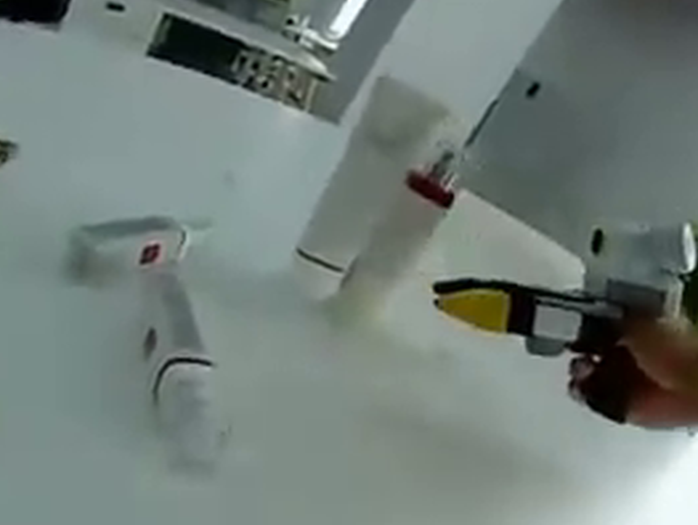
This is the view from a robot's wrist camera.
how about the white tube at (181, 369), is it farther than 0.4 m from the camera no
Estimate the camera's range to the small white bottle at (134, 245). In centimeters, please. about 34.6 cm
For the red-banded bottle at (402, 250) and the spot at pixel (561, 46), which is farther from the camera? the spot at pixel (561, 46)
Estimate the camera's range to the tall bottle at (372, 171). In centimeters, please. about 40.9 cm
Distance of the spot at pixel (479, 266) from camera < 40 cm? no
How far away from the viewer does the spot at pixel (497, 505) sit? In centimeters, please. about 33.9 cm
